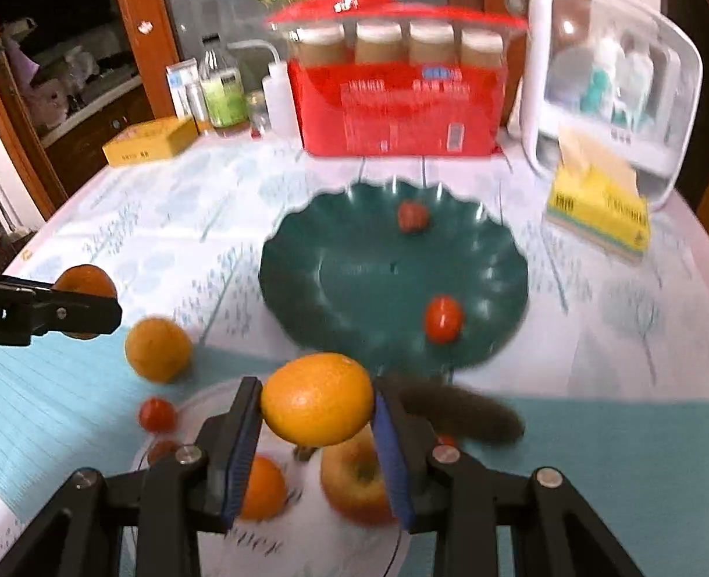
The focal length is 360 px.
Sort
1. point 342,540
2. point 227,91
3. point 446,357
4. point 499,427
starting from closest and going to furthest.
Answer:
point 342,540
point 499,427
point 446,357
point 227,91

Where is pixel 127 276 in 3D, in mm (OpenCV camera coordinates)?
(-257, -15, 345)

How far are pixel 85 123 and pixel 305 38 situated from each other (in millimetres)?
1352

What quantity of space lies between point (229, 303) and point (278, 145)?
332 mm

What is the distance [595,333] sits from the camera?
271 mm

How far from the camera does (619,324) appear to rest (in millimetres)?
275

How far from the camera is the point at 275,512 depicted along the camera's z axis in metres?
0.180

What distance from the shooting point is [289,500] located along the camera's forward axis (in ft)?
0.650

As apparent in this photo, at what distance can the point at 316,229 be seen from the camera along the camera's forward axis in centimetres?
35.8

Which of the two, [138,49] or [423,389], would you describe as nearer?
[423,389]

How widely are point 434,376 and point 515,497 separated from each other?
16.5 centimetres

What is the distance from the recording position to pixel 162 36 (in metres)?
0.515

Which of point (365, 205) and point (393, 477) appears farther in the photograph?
point (365, 205)

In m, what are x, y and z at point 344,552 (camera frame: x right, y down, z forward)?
(-0.002, 0.161, 0.174)

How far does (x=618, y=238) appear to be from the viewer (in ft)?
1.049

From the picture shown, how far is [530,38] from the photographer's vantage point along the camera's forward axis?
13.57 inches

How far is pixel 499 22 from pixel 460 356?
400mm

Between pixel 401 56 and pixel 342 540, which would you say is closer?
pixel 342 540

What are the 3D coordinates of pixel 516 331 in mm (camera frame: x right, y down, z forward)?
(138, 36, 279)

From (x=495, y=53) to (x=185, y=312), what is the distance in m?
0.462

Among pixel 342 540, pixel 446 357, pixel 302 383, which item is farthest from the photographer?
pixel 446 357

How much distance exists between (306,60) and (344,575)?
1.620 ft

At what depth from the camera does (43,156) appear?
85.2cm
